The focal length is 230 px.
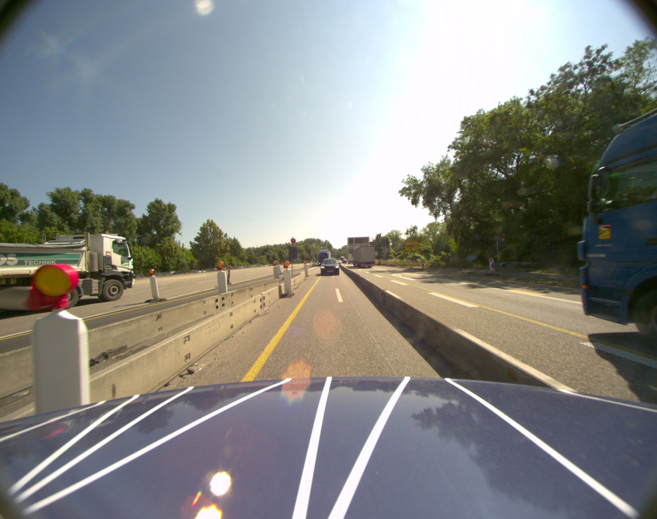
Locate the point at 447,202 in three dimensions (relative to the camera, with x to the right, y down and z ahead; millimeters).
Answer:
(17879, -9119, 35120)

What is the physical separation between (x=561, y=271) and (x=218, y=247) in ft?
187

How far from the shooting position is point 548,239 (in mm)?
18068

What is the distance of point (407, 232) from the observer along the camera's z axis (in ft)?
190

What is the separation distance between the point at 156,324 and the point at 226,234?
5626cm

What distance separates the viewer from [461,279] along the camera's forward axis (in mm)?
16440

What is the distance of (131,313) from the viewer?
342 inches

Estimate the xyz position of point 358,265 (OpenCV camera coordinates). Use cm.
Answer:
(565, 64, 4500)

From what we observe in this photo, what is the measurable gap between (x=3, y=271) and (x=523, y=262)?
112ft

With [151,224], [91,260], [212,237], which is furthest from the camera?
[151,224]

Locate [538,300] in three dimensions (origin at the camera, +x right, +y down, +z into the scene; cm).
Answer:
(760, 138, 840)

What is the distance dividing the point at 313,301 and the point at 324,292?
100 inches

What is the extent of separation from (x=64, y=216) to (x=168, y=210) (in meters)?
25.5

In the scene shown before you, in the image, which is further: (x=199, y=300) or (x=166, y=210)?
(x=166, y=210)

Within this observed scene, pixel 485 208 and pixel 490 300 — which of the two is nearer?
pixel 490 300

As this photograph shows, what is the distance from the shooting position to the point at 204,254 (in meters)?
52.2

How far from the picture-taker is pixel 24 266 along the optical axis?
8.20m

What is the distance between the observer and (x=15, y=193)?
64084mm

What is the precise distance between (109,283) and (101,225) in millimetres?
65391

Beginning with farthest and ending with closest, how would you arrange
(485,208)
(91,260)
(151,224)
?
(151,224), (485,208), (91,260)

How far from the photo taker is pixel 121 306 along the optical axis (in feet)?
34.7

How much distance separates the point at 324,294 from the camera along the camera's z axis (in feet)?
35.9

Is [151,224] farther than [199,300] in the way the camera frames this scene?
Yes
